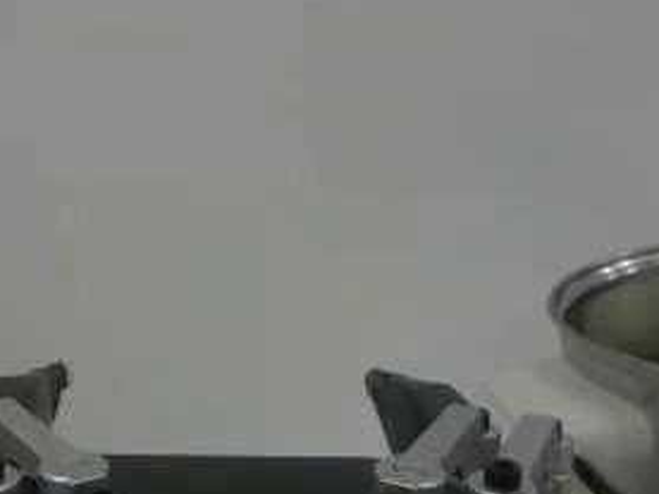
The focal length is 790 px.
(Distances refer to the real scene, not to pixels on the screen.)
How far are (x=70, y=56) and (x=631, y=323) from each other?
0.47 meters

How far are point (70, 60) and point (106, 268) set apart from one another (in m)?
0.18

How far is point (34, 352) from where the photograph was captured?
68.4 centimetres

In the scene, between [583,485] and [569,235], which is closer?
[583,485]

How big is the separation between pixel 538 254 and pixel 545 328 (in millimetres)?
64

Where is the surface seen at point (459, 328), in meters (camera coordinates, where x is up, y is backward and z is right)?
(-0.068, -0.706, 0.107)

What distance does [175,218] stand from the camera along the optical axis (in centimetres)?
67.1

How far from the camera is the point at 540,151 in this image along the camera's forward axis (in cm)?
68.1

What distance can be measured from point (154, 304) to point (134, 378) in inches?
2.78

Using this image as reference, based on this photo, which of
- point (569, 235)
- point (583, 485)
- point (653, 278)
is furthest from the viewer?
point (569, 235)

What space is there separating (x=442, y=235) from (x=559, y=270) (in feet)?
0.33

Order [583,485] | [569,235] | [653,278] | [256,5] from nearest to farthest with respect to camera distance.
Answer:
[583,485] → [653,278] → [256,5] → [569,235]

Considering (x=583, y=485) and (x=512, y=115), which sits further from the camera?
(x=512, y=115)

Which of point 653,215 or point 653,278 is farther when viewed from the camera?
point 653,215

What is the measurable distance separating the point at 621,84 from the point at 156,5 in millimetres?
386

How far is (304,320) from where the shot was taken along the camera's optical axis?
27.39 inches

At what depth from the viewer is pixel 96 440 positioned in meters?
0.70

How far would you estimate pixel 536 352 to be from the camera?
713mm

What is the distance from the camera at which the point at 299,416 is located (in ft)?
2.34

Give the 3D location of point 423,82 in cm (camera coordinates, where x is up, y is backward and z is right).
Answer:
(13.7, -66.4, 7.5)

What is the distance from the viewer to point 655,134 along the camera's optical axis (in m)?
0.68

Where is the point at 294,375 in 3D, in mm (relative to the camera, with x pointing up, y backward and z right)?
(-112, -705, -33)

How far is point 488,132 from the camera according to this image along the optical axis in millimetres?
675
